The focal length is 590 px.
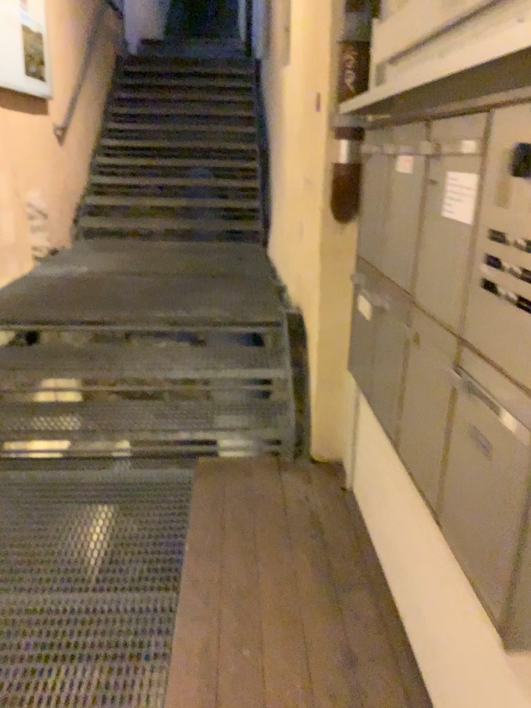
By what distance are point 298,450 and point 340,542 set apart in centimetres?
62

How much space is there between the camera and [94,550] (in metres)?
2.01

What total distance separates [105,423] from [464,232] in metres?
1.95

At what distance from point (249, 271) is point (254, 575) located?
2593mm

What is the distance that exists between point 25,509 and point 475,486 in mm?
1787

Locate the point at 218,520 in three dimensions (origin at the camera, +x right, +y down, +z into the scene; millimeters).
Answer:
(-169, 639, 2178)

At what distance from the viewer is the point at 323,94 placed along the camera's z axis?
219 centimetres

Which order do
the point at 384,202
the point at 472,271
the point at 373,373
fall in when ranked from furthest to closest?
1. the point at 373,373
2. the point at 384,202
3. the point at 472,271

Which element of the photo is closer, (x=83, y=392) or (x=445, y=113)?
(x=445, y=113)

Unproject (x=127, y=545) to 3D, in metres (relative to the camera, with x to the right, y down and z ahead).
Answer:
(-0.47, 0.68, 2.04)

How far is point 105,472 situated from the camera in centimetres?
246

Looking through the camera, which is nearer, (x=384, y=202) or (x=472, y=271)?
(x=472, y=271)

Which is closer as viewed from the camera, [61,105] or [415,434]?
[415,434]

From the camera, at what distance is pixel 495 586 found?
936 millimetres

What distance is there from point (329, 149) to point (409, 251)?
2.94ft

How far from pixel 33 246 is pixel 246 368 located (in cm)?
214

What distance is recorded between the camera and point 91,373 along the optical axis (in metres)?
2.77

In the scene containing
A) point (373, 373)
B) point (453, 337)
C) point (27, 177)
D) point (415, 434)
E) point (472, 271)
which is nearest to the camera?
point (472, 271)

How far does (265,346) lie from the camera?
9.84ft

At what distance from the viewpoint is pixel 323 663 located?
5.15 ft

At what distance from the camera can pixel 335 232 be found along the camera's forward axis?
87.0 inches

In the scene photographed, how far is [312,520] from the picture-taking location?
86.3 inches

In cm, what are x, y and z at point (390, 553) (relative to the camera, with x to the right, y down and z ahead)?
(39, 65, 185)
